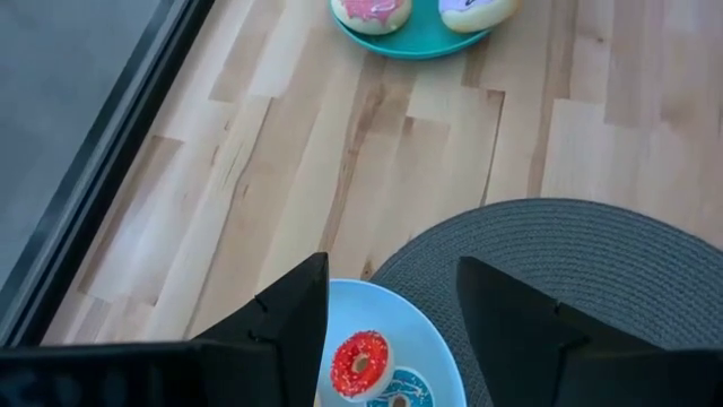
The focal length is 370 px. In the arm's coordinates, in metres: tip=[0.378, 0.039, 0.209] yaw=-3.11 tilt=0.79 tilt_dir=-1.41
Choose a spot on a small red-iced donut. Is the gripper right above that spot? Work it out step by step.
Small red-iced donut: at (360, 362)
Where the gripper would land: (411, 335)
Error right in the image ≈ -0.037 m
Error up in the image ≈ -0.020 m
Image right, in the arm's axes = (cos(yaw), sin(yaw)) = (cos(-3.11), sin(-3.11)) = (-1.000, -0.032)
Image up, in the arm's axes = (-sin(yaw), cos(yaw)) = (0.032, -1.000)
Move = error right * image right + error up * image up = -0.037 * (-1.000, -0.032) + (-0.020) * (0.032, -1.000) = (0.036, 0.021) m
Goal = tip + move = (0.378, 0.039) + (0.036, 0.021) = (0.414, 0.060) m
Length of the move = sqrt(0.036^2 + 0.021^2) = 0.042 m
Lined up (within 0.02 m)? 0.042 >= 0.02, so no
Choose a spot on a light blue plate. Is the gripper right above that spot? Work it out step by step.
Light blue plate: at (435, 362)
Where the gripper would land: (411, 335)
Error right in the image ≈ 0.016 m
Error up in the image ≈ -0.020 m
Image right, in the arm's axes = (cos(yaw), sin(yaw)) = (cos(-3.11), sin(-3.11)) = (-1.000, -0.032)
Image up, in the arm's axes = (-sin(yaw), cos(yaw)) = (0.032, -1.000)
Move = error right * image right + error up * image up = 0.016 * (-1.000, -0.032) + (-0.020) * (0.032, -1.000) = (-0.017, 0.019) m
Goal = tip + move = (0.378, 0.039) + (-0.017, 0.019) = (0.361, 0.058) m
Length of the move = sqrt((-0.017)^2 + 0.019^2) = 0.025 m
Lined up (within 0.02 m)? 0.025 >= 0.02, so no
